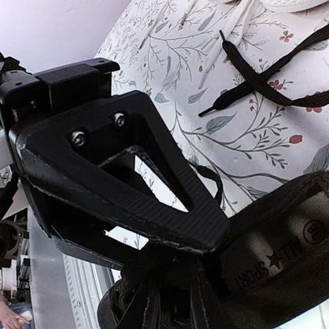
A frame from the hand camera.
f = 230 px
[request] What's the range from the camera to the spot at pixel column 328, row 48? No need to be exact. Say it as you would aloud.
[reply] Thirteen centimetres.
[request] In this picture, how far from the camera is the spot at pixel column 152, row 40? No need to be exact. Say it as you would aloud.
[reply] Thirty-three centimetres.
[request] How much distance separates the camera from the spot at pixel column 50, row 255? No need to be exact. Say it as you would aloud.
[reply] Forty-nine centimetres.
